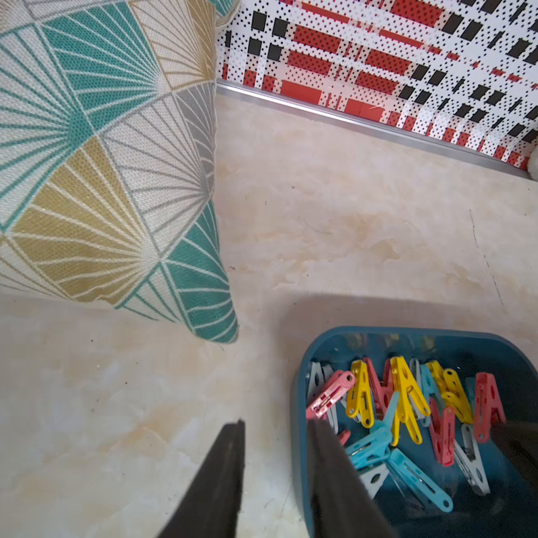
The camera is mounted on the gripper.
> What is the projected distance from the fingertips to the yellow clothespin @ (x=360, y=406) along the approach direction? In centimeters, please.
14.0 centimeters.
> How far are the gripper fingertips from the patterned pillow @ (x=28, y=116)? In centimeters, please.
19.6 centimeters.
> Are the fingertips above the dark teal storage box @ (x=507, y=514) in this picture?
Yes.
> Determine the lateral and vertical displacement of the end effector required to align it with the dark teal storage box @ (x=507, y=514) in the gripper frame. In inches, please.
Right by 8.7 inches / down by 9.4 inches.
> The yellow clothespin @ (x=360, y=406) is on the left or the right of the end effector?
Right.
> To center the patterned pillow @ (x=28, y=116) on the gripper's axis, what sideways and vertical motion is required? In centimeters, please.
Left by 13.3 centimeters / up by 8.2 centimeters.
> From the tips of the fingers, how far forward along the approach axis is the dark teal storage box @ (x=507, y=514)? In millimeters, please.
93 millimeters.
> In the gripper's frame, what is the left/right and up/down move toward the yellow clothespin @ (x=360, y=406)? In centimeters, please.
Right by 8.3 centimeters / down by 15.6 centimeters.
